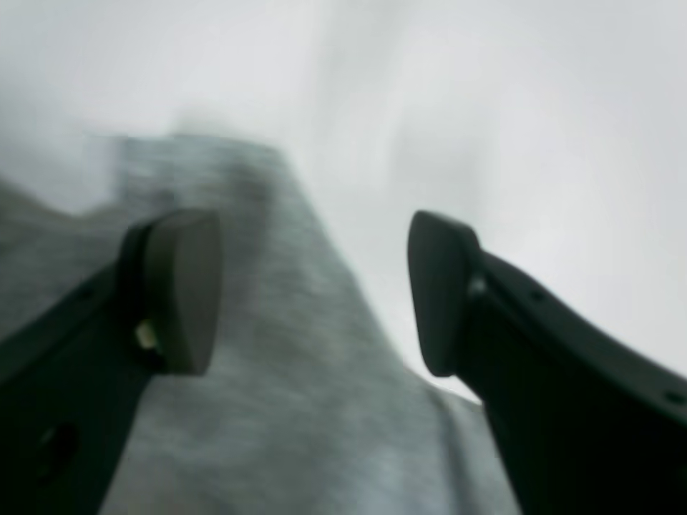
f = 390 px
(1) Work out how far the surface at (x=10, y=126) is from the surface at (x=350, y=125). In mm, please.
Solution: 174 mm.
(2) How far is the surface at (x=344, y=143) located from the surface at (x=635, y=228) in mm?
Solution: 187 mm.
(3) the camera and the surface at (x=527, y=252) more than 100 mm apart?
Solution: Yes.
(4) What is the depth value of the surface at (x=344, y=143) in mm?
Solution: 218 mm.
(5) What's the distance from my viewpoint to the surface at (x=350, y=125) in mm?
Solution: 218 mm.
